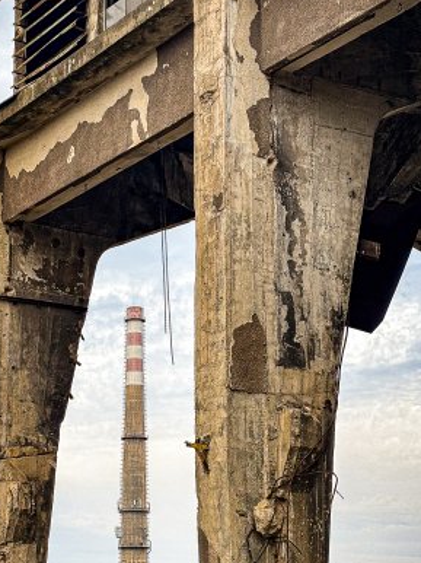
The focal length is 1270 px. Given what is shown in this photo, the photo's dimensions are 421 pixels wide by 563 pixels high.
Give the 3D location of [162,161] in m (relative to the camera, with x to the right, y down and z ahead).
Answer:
(-0.54, -1.35, 14.32)

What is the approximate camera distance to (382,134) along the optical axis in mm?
11933

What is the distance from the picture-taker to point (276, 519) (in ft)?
31.8

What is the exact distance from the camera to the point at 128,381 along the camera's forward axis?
4250 centimetres

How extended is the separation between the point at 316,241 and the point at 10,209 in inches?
195

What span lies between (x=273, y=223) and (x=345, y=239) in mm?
770

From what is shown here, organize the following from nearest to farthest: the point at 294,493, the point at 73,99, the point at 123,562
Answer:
the point at 294,493 → the point at 73,99 → the point at 123,562

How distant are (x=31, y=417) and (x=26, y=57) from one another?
13.7 ft

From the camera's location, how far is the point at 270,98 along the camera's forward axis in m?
10.6

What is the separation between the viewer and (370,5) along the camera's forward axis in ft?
31.7

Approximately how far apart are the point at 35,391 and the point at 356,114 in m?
5.22

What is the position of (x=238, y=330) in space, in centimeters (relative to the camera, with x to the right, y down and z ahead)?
(22, 38, 992)

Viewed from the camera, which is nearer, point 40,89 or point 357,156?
point 357,156

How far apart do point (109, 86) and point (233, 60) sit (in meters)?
2.65

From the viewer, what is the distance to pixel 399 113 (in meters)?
11.4

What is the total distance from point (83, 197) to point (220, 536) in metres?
5.95

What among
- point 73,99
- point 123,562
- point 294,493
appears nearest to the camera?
point 294,493

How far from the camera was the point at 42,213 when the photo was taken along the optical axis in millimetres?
14181

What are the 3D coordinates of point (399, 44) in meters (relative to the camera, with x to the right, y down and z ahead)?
(1.62, -2.02, 11.02)

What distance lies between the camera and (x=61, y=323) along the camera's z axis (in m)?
14.5

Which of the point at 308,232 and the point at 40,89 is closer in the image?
the point at 308,232

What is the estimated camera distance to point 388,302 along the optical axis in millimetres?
13550

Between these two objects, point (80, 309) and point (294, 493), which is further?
point (80, 309)
